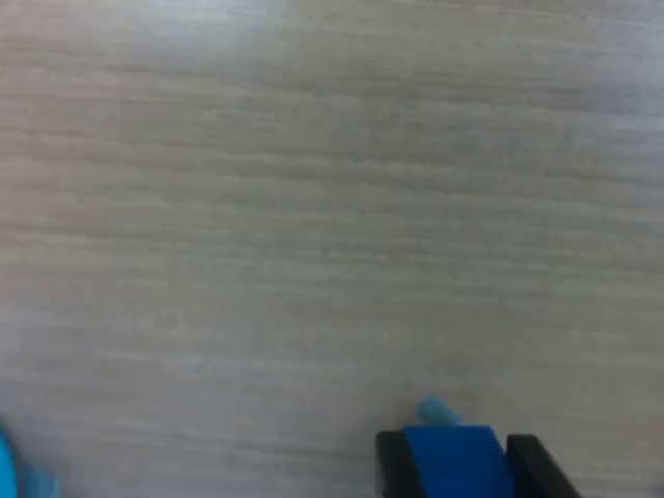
Question: I'd like the distance from the camera to the surface at [337, 125].
Answer: 17.0 cm

Question: Give me the range from the camera to the surface at [552, 92].
Answer: 16.7 cm

Question: Estimate depth: the surface at [97, 181].
Answer: 17.5 cm

Question: What is the Euclidean distance between the surface at [53, 446] and the surface at [552, 92]?
Answer: 17.4 cm

